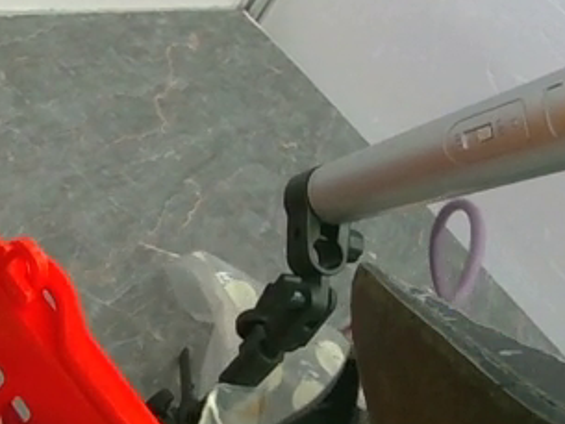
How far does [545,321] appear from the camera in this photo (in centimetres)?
91.8

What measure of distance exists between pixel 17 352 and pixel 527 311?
748mm

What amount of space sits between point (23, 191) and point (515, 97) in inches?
16.77

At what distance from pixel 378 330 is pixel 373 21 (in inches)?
34.97

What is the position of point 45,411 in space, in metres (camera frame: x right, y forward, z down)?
(-0.078, 0.257, 0.066)

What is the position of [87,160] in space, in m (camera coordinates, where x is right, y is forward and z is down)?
(-0.170, 0.683, -0.045)

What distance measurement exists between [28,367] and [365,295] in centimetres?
15.2

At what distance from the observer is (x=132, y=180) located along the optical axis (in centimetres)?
69.7

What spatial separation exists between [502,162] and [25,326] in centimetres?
17.7

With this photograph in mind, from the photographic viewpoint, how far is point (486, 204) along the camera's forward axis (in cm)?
94.5

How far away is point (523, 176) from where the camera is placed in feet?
1.00

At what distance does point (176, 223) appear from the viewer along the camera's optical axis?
69.2cm

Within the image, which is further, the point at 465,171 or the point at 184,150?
the point at 184,150

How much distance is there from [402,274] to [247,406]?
1.266 feet

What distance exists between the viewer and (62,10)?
0.82 meters

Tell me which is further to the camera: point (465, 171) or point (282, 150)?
point (282, 150)

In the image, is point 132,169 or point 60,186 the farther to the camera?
point 132,169

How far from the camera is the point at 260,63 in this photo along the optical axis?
0.96 metres

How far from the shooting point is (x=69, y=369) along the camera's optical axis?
249 millimetres

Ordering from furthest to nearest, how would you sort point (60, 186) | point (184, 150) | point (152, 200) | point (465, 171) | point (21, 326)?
point (184, 150) → point (152, 200) → point (60, 186) → point (465, 171) → point (21, 326)

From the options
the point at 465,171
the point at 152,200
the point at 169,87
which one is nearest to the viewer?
the point at 465,171

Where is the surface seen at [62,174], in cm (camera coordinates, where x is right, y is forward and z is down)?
(-18.5, 65.3, -3.1)

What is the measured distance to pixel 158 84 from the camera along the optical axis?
81.9 cm
